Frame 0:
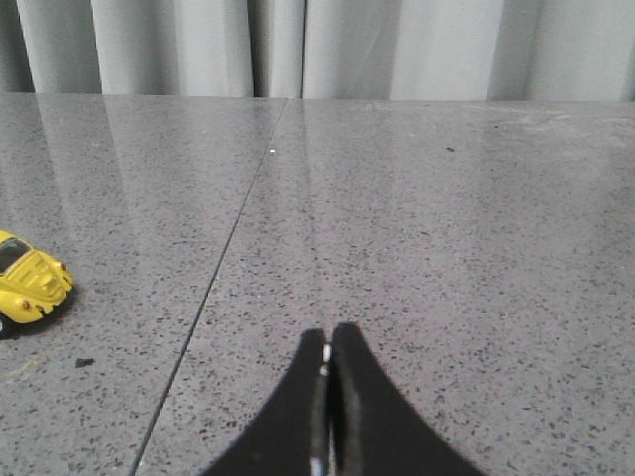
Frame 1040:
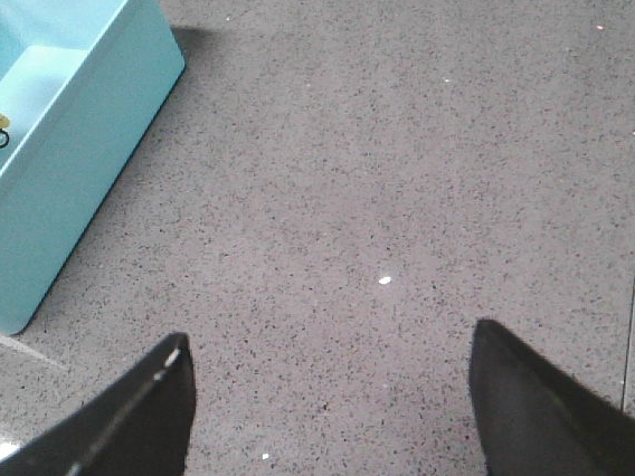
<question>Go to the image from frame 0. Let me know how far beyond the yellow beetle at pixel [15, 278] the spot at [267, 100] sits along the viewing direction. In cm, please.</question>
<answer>The gap is 40.0 centimetres.</answer>
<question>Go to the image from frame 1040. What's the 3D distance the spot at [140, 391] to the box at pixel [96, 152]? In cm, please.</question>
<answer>Straight line: 41.7 centimetres.</answer>
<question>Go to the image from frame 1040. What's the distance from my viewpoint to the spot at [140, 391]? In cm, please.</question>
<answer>9.0 centimetres or so.</answer>
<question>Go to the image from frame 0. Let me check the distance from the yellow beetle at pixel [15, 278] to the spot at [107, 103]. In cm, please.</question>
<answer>I'd say 43.2 centimetres.</answer>
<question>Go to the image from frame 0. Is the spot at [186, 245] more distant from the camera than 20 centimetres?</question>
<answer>yes</answer>
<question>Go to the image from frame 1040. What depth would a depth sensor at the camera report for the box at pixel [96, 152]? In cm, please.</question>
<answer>About 46.4 centimetres from the camera.</answer>
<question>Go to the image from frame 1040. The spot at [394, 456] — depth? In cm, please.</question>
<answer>Estimated at 33.2 centimetres.</answer>
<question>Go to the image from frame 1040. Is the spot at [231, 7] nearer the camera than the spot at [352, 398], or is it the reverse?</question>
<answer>I'd say the spot at [352, 398].</answer>
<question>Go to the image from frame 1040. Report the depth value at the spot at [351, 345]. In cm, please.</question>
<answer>I'd say 37.2 centimetres.</answer>
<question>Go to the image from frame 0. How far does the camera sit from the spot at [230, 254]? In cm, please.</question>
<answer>Its depth is about 32.8 centimetres.</answer>
